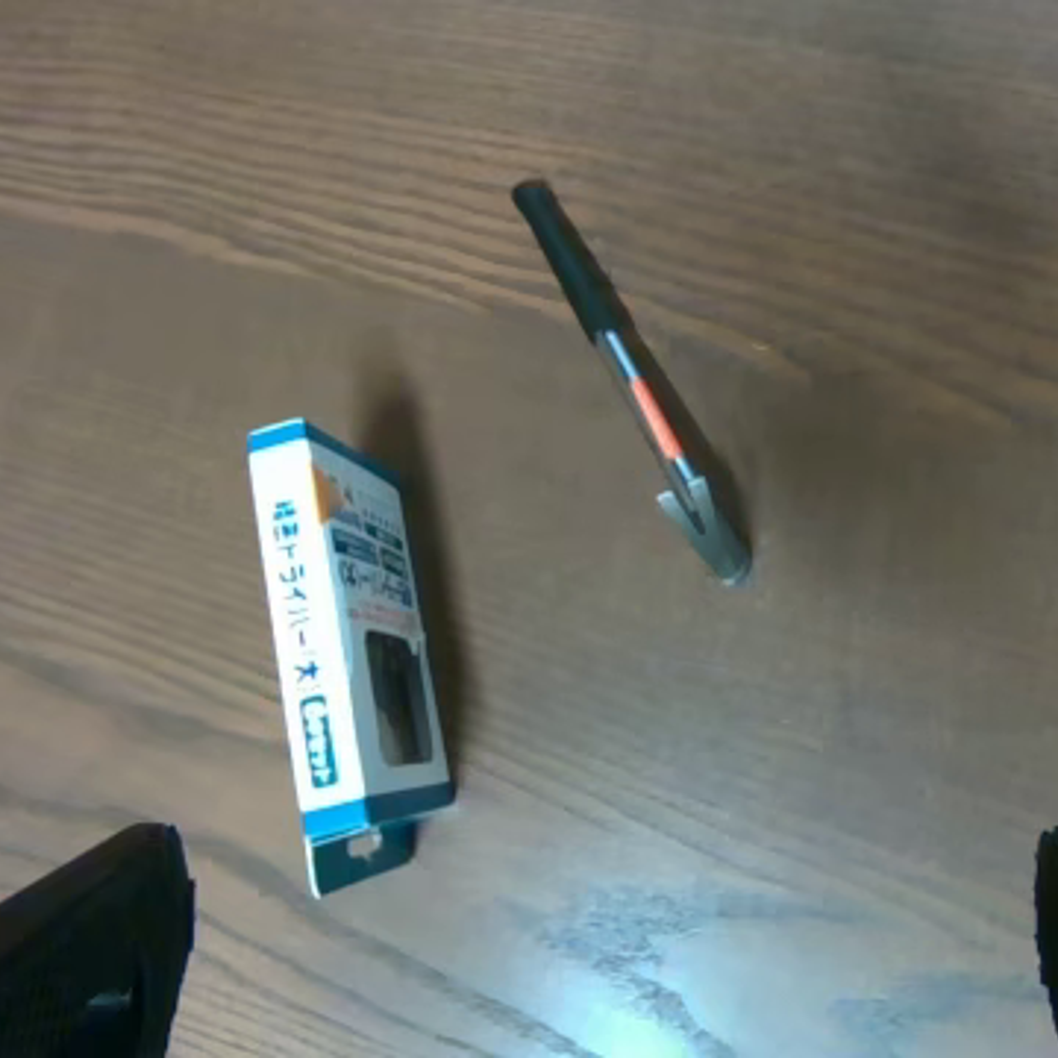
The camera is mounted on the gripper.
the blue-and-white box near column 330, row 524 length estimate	15.5 centimeters
